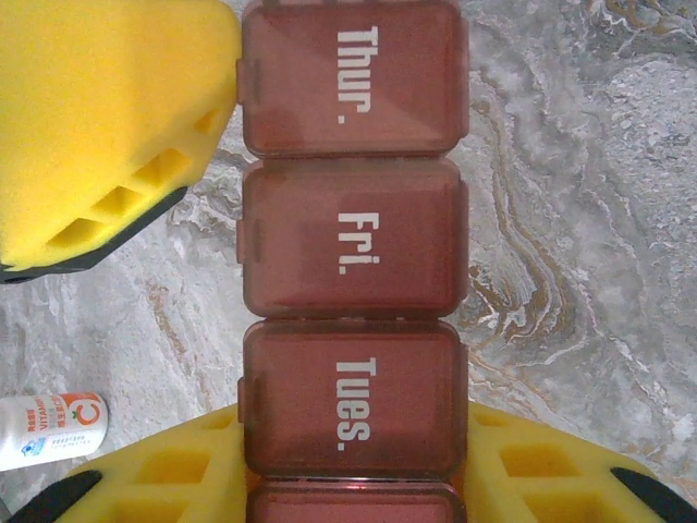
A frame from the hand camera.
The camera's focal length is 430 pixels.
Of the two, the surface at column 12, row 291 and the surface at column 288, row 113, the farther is the surface at column 12, row 291.
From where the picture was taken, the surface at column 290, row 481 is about 7 centimeters away.
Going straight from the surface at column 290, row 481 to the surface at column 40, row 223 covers 6 centimeters.
